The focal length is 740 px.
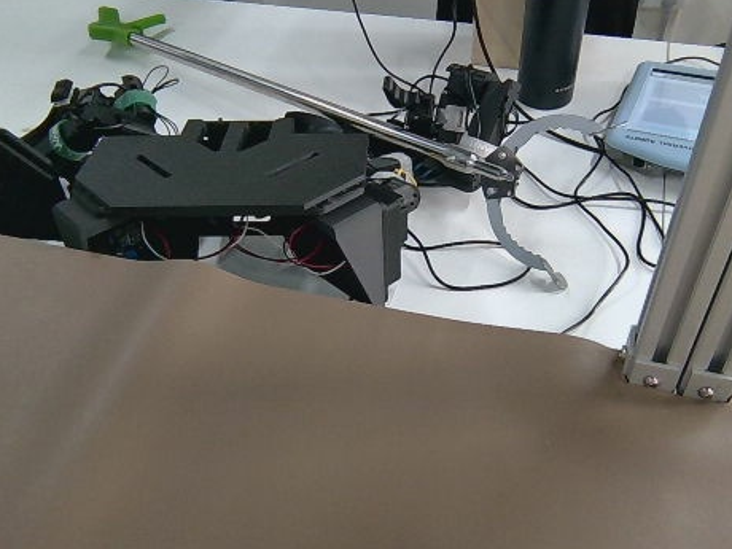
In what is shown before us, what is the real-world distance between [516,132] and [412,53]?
38.8cm

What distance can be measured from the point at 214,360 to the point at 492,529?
8.45 inches

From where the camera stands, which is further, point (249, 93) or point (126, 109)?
point (249, 93)

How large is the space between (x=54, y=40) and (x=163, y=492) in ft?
2.939

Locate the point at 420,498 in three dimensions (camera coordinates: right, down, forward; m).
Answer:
(0.031, 0.128, 0.415)

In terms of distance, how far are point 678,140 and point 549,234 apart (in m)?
0.189

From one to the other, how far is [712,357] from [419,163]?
408mm

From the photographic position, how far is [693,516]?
0.398m

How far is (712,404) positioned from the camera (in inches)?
17.66

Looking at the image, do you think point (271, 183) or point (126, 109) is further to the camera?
point (126, 109)

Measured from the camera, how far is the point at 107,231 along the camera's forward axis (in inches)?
23.40

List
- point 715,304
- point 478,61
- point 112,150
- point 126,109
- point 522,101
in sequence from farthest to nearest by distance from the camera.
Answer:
point 478,61, point 522,101, point 126,109, point 112,150, point 715,304

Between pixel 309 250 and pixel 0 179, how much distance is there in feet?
0.933

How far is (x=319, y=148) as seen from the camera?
2.111ft

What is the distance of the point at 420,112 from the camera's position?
0.787 metres

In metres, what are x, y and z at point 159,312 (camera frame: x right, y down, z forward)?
(-0.148, 0.028, 0.533)

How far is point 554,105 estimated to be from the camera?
906 millimetres

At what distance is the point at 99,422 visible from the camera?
46.6 cm

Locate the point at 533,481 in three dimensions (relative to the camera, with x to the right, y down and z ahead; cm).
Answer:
(9.7, 11.9, 42.0)

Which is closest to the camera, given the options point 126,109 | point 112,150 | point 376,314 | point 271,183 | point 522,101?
point 376,314

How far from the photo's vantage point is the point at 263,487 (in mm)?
426

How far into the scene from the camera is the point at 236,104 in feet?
3.080

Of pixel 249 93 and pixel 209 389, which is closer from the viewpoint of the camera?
pixel 209 389
